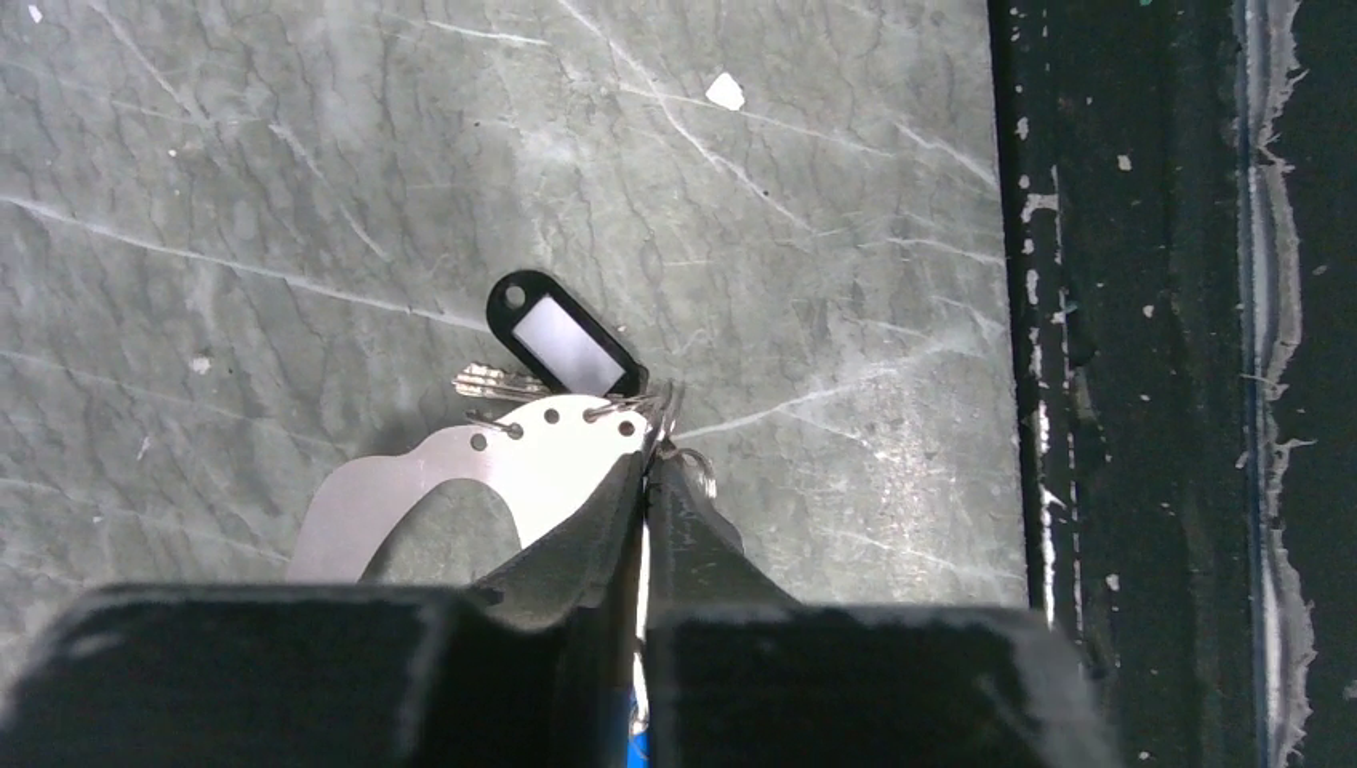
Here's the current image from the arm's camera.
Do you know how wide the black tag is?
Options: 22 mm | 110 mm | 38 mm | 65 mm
22 mm
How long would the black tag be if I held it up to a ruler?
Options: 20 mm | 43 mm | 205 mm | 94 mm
43 mm
